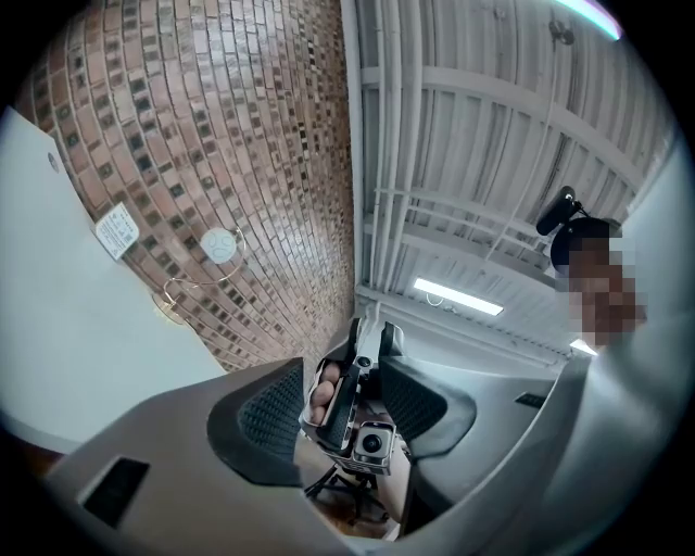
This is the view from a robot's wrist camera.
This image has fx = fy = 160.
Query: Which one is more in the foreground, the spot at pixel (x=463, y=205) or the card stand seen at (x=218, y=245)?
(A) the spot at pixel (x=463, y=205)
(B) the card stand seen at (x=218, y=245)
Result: (B)
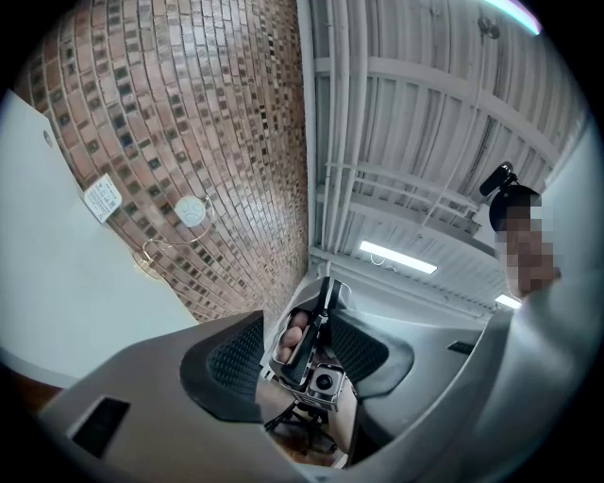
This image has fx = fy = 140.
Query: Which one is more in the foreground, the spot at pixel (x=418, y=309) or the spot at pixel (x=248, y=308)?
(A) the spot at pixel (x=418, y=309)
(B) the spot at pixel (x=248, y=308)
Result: (B)
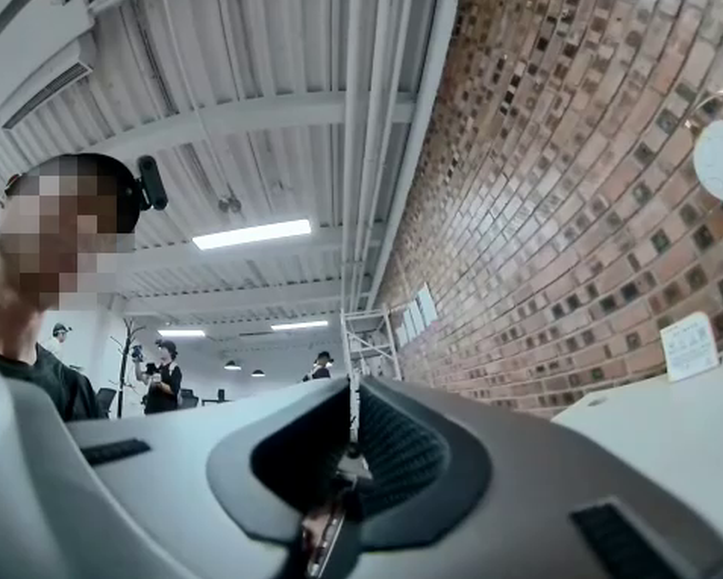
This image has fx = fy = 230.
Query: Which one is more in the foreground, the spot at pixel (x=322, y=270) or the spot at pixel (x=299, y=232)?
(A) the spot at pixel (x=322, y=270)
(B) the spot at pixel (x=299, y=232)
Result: (B)
